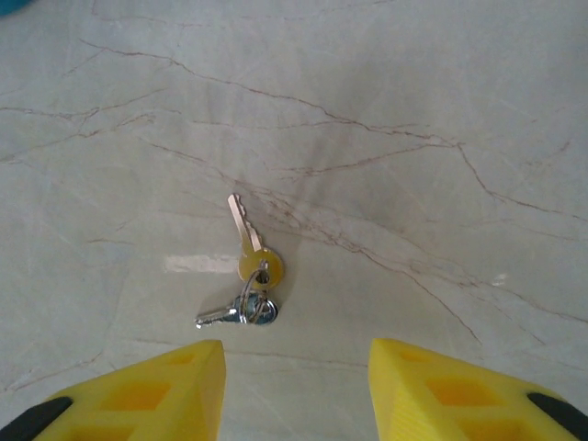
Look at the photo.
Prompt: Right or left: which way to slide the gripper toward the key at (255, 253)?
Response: Left.

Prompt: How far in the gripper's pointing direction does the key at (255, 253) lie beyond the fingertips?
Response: Around 1.0 inches.

